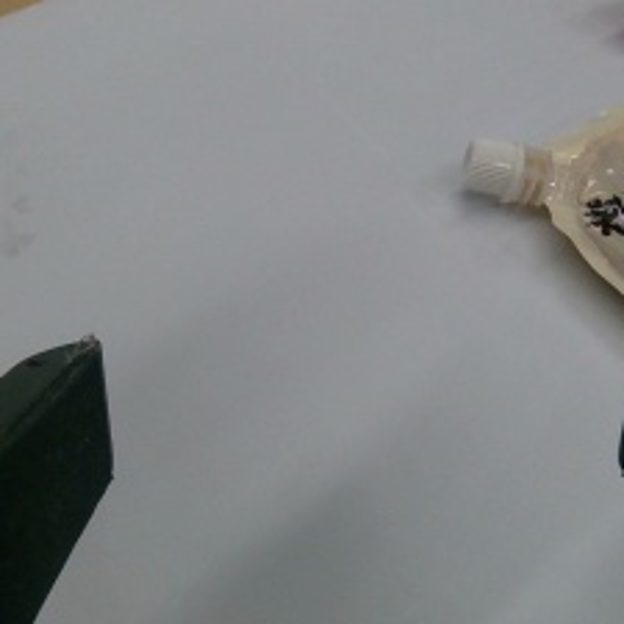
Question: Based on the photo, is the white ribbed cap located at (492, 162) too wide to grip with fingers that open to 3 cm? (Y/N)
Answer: N

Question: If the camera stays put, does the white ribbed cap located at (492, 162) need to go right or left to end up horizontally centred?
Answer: left

